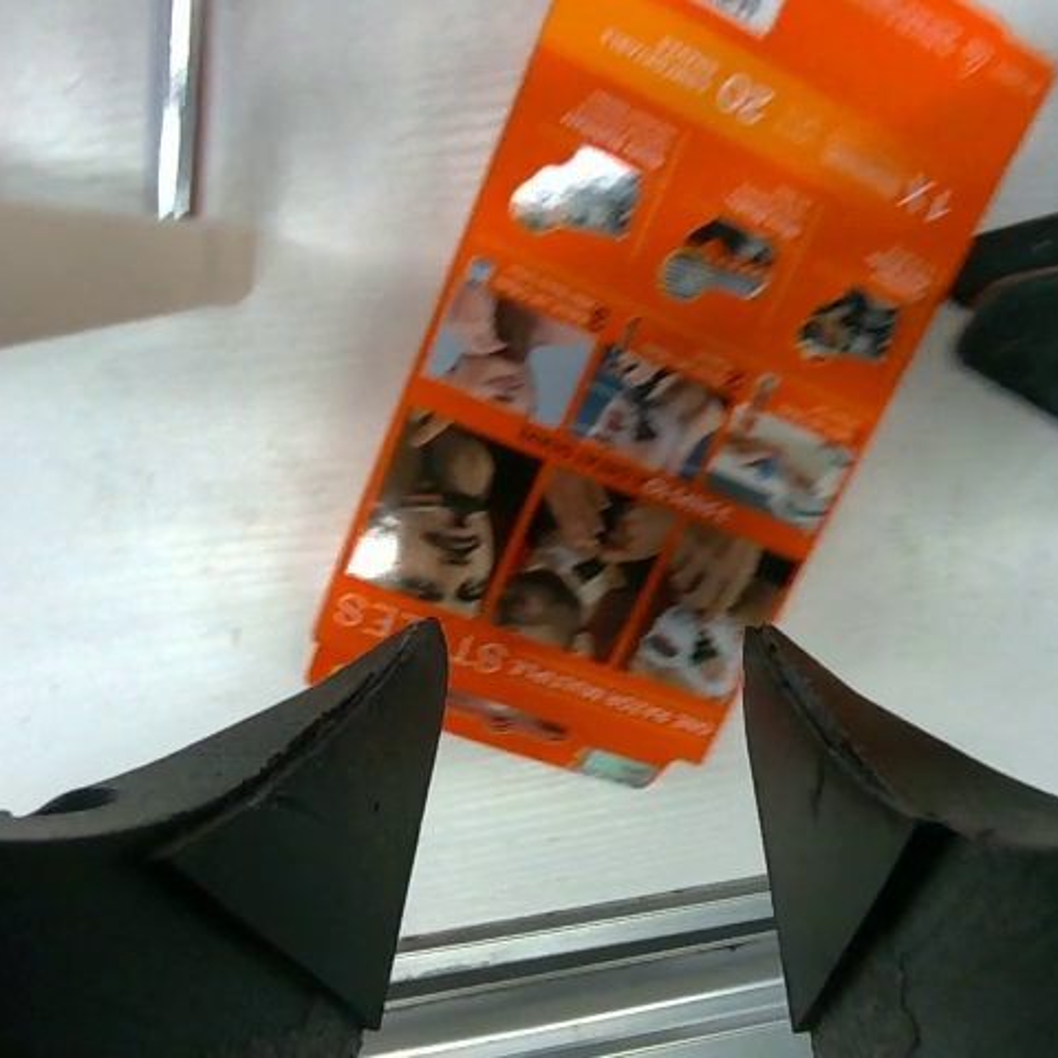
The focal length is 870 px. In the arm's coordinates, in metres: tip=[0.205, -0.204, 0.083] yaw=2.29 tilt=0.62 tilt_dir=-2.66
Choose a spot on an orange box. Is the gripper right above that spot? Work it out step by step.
Orange box: at (735, 197)
Spot straight below the gripper: (573, 564)
Gap right in the image ≈ 0.032 m
Gap up in the image ≈ 0.076 m
Image right, in the arm's axes = (cos(yaw), sin(yaw)) = (cos(2.29), sin(2.29)) = (-0.659, 0.752)
Image up, in the arm's axes = (-sin(yaw), cos(yaw)) = (-0.752, -0.659)
Move = gap right * image right + gap up * image up = 0.032 * (-0.659, 0.752) + 0.076 * (-0.752, -0.659) = (-0.078, -0.026) m
Goal = tip + move = (0.205, -0.204) + (-0.078, -0.026) = (0.127, -0.230) m
Distance to move = sqrt((-0.078)^2 + (-0.026)^2) = 0.082 m
Lined up (within 0.02 m)? 0.082 >= 0.02, so no
